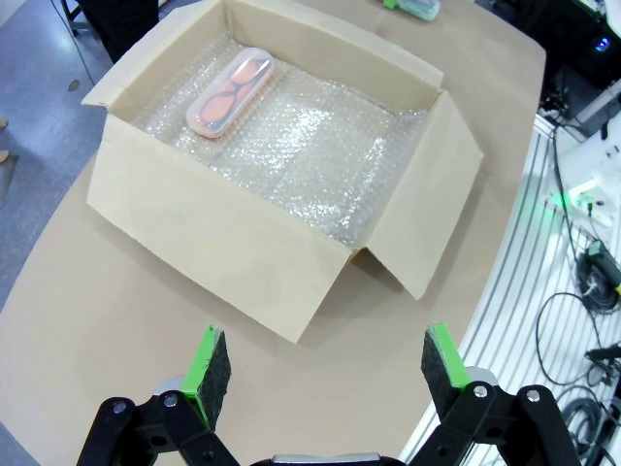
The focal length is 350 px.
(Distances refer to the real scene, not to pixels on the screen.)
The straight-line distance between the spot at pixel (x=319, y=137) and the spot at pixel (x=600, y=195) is 66.2 centimeters.
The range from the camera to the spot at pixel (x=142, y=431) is 9.1 centimeters.
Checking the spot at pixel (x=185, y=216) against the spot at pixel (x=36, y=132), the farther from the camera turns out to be the spot at pixel (x=36, y=132).
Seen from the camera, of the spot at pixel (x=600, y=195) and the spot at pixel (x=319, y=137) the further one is the spot at pixel (x=600, y=195).
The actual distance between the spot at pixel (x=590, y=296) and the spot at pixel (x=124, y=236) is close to 89.5 centimeters.
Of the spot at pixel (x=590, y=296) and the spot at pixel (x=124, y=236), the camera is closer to the spot at pixel (x=124, y=236).
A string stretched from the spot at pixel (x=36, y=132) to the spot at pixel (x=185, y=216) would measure 184.5 centimeters.
